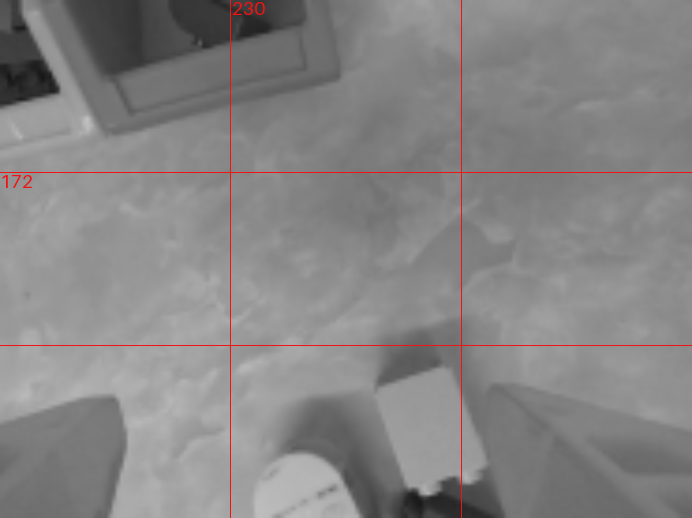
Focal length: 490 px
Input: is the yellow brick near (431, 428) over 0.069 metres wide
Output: No
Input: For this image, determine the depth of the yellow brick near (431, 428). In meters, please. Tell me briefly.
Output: 0.185 metres or so.
